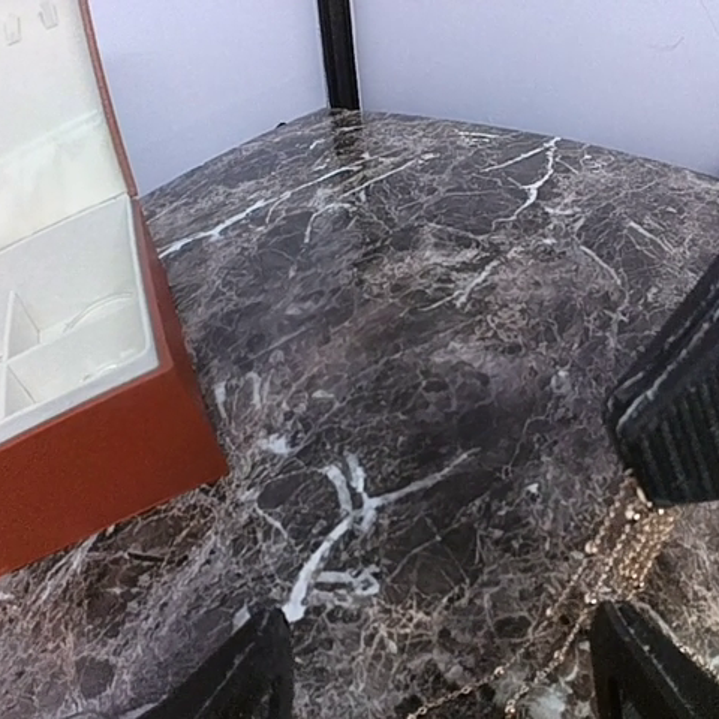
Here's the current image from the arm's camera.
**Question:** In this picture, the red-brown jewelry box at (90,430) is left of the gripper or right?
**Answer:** left

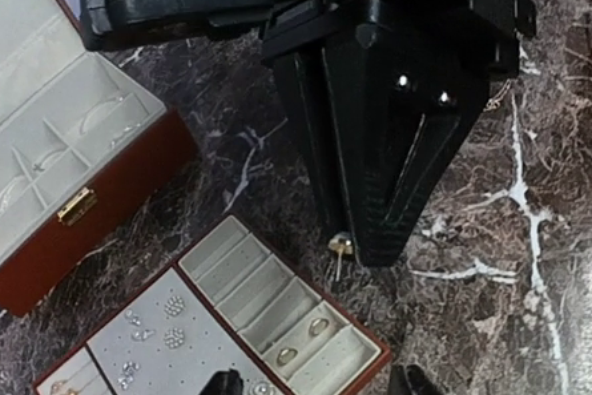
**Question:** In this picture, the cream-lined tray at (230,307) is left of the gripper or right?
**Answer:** left

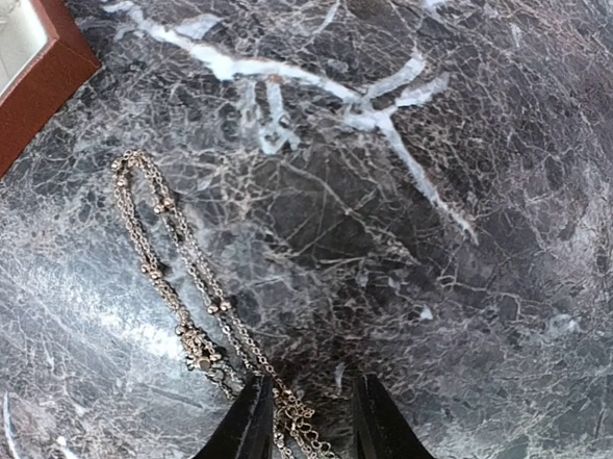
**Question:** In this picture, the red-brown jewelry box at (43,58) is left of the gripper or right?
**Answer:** left

